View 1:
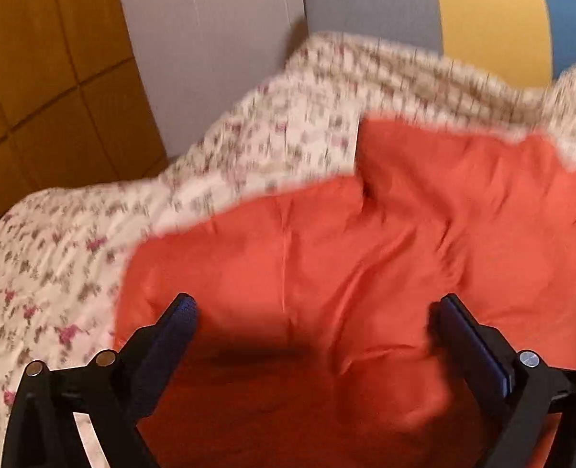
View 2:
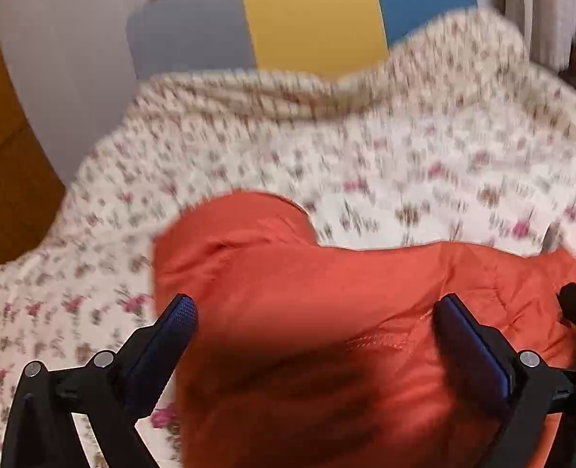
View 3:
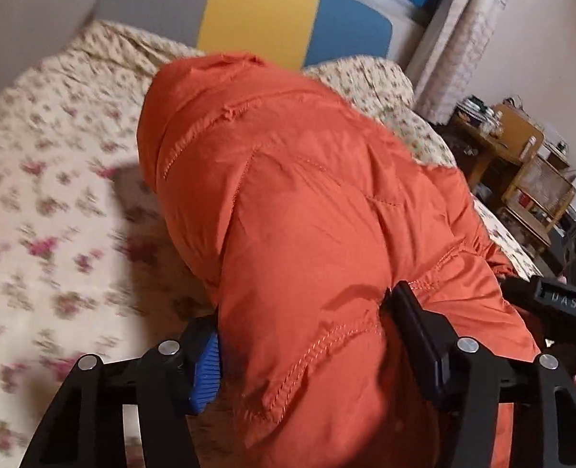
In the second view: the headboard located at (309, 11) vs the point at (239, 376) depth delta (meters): 0.580
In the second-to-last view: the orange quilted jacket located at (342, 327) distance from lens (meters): 0.105
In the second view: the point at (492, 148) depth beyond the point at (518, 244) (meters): 0.175
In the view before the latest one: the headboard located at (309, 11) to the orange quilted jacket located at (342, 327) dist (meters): 0.887
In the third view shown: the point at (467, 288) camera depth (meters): 0.125
